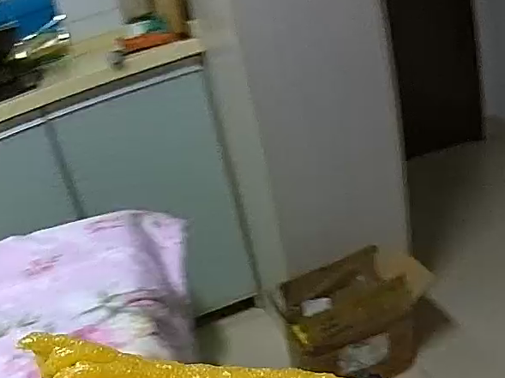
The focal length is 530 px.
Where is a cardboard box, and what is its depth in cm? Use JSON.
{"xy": [349, 311], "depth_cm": 105.5}
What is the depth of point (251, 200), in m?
1.23
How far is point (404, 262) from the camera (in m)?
1.14
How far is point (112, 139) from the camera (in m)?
1.18
